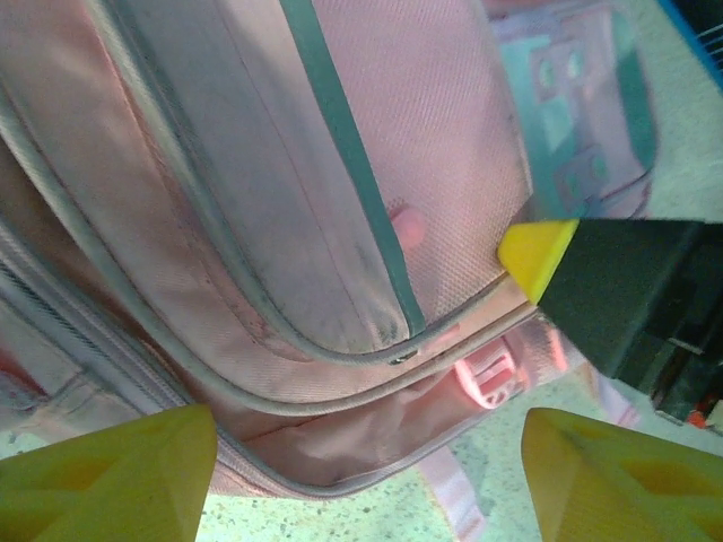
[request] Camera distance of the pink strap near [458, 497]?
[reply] It's 287mm away.
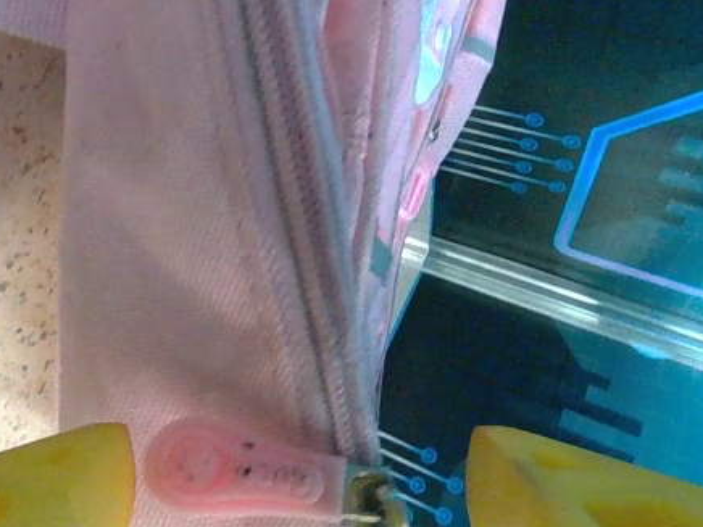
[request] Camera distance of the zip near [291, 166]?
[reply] It's 95mm away.
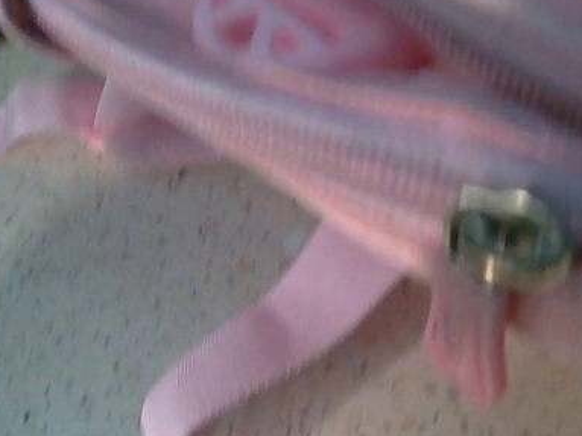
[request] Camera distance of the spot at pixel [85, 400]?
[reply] It's 208mm away.
